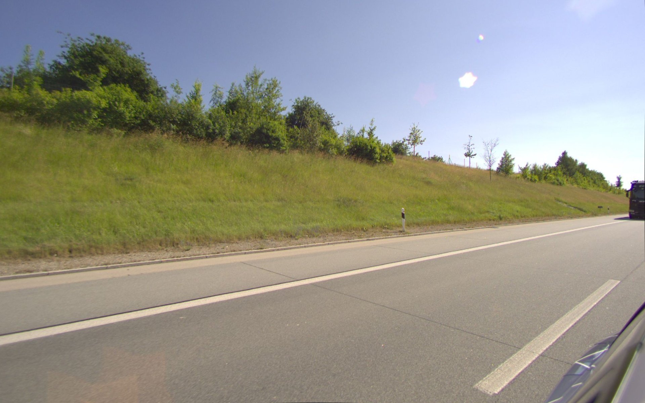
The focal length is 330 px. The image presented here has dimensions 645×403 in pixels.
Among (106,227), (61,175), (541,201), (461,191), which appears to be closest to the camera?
(106,227)

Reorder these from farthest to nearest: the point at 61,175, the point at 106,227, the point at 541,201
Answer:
the point at 541,201 > the point at 61,175 > the point at 106,227

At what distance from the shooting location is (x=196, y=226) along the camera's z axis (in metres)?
10.8

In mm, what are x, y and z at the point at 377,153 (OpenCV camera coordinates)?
(5156, -3697, 28877)

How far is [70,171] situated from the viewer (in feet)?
38.2

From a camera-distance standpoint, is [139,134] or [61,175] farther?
[139,134]

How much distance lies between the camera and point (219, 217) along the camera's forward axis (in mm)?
12124

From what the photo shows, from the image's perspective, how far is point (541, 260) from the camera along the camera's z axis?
832cm

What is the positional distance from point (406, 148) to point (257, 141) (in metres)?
34.4

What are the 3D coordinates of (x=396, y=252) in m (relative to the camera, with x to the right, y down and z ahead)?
(2.26, 1.51, 9.60)

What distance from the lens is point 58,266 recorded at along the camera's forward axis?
734cm

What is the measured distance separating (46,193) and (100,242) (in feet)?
11.0

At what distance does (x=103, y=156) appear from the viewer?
13.6m

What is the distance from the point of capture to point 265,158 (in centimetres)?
1927

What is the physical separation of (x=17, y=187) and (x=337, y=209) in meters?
11.9

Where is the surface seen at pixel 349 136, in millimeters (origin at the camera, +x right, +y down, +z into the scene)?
(2849, -5435, 30544)

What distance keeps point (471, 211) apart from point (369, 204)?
9.26 m

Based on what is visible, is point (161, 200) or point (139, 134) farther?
point (139, 134)

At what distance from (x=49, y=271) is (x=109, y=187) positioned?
518 centimetres

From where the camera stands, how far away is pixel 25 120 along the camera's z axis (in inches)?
567

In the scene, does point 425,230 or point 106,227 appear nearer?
point 106,227

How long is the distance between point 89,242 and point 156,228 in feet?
5.91

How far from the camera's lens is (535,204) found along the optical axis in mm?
34733
